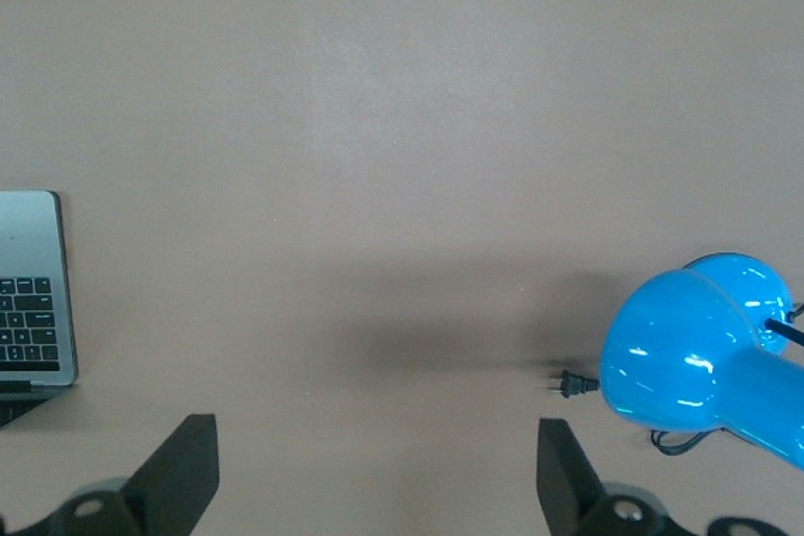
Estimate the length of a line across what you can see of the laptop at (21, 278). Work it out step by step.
Real size ≈ 22.9 cm
Edges: (21, 191), (21, 415)
Size in the image = 415 - 191 = 224 px
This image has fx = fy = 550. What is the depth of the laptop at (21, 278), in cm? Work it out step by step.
Depth = focal length * real size / size in the image = 550 * 22.9 / 224 = 56.2 cm
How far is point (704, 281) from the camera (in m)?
0.373
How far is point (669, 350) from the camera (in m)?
0.345
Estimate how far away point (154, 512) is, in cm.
11.5
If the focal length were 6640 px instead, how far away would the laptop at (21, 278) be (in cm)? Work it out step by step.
Depth = focal length * real size / size in the image = 6640 * 22.9 / 224 = 678.8 cm
